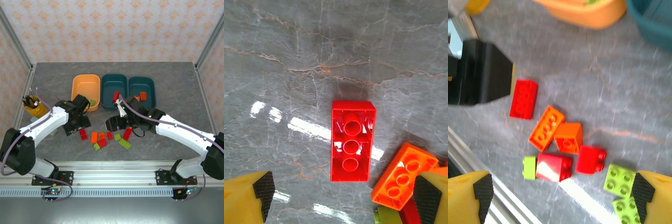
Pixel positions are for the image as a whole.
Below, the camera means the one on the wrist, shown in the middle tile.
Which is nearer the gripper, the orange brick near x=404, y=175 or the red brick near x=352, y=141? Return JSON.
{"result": "red brick"}
